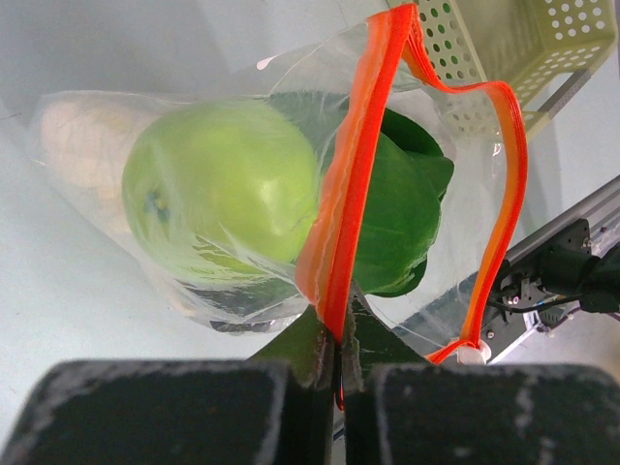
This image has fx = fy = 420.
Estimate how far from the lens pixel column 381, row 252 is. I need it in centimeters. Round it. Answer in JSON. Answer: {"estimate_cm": 19}
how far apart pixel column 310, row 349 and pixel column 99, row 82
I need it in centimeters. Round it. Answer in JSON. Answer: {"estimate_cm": 30}
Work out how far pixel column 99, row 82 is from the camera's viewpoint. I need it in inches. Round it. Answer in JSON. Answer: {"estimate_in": 12}
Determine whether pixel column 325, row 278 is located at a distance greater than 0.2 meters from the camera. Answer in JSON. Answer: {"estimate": false}
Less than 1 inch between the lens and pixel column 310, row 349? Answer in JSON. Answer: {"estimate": false}
